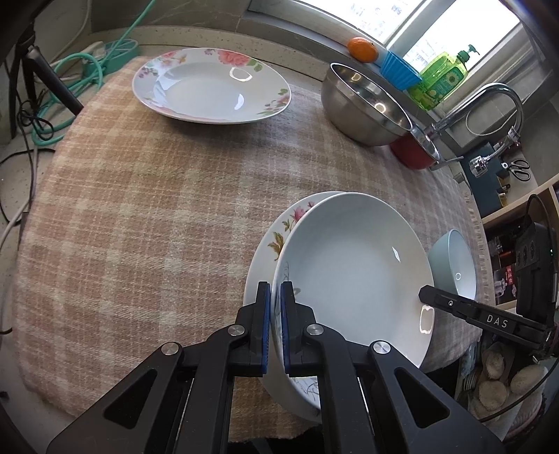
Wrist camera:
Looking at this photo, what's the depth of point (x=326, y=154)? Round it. Somewhere near 0.24 metres.
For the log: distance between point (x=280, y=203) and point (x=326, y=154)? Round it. Around 0.10 metres, point to point.
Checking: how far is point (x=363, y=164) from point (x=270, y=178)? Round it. Approximately 0.14 metres.
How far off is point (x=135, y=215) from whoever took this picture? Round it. Close to 0.14 metres.
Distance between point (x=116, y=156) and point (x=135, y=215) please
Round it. They're about 0.07 metres apart.
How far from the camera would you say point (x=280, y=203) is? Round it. Point (x=280, y=203) sits about 0.19 metres away.
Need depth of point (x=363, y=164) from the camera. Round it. About 0.26 metres.
